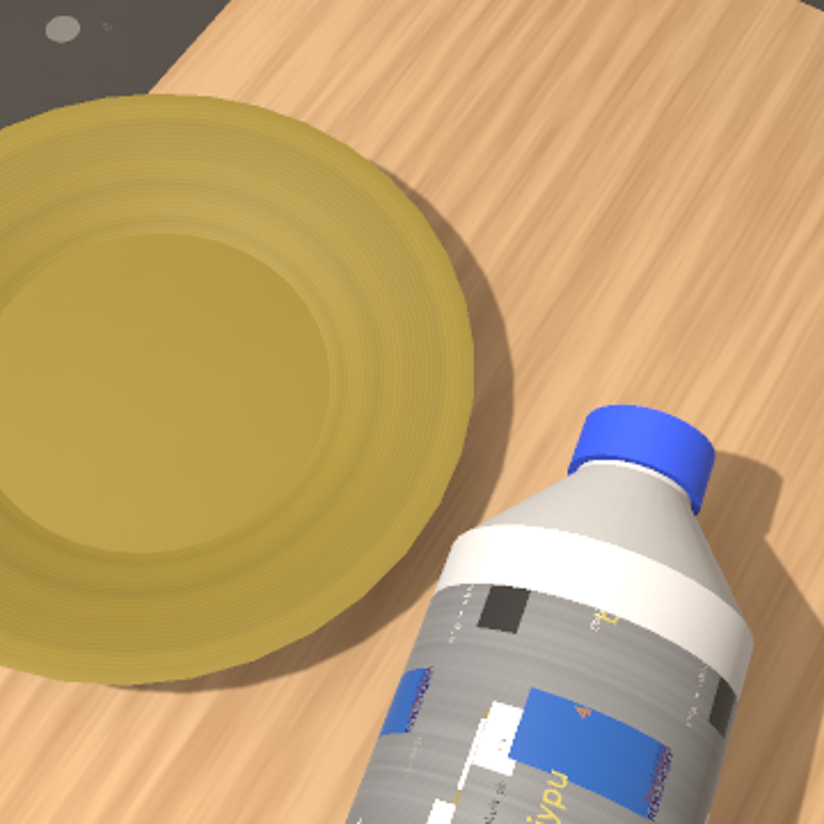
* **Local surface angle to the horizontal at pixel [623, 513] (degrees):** 37°
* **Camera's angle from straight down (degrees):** 26°
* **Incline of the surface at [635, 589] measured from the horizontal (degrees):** 7°
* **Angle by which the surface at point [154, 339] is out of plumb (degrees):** 90°
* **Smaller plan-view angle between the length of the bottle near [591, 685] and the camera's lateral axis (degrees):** 69°
